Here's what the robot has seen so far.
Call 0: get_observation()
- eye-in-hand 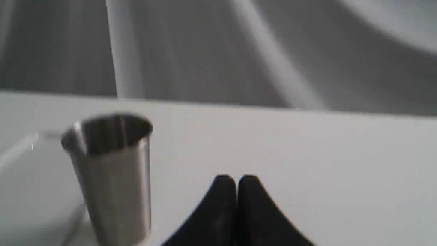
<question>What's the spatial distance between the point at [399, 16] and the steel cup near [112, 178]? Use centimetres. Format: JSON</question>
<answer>{"result_cm": 126.5}</answer>
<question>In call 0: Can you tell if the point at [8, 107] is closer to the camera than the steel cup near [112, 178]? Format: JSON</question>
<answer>{"result": false}</answer>
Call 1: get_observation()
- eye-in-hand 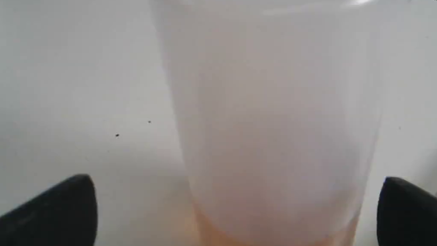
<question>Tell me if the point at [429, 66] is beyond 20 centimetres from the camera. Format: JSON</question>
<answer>{"result": true}</answer>
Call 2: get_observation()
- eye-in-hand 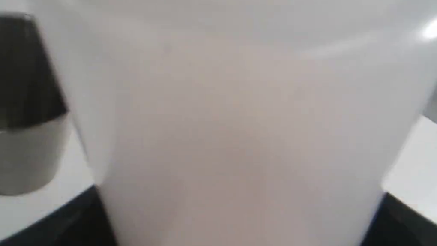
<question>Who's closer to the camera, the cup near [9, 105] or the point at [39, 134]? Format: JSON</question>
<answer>{"result": "point at [39, 134]"}</answer>
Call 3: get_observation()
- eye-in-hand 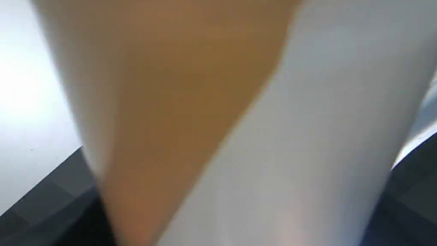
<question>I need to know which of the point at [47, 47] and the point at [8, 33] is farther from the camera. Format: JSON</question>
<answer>{"result": "point at [47, 47]"}</answer>
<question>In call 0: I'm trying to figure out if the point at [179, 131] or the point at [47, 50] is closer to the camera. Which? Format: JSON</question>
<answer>{"result": "point at [179, 131]"}</answer>
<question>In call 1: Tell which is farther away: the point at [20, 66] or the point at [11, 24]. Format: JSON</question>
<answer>{"result": "point at [11, 24]"}</answer>
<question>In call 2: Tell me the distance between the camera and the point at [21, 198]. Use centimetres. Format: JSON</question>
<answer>{"result_cm": 32.2}</answer>
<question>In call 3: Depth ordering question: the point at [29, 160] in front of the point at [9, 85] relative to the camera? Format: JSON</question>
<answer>{"result": false}</answer>
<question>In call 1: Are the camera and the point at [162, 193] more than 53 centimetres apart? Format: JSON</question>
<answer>{"result": false}</answer>
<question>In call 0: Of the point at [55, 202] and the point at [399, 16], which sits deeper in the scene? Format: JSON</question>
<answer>{"result": "point at [399, 16]"}</answer>
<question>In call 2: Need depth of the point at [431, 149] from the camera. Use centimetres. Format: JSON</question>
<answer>{"result_cm": 54.0}</answer>
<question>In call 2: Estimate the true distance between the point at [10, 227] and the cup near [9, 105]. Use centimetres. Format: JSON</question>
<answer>{"result_cm": 9.2}</answer>
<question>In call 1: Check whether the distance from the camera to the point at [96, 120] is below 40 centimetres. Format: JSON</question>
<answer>{"result": true}</answer>
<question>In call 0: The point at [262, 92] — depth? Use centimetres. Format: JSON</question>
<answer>{"result_cm": 151.0}</answer>
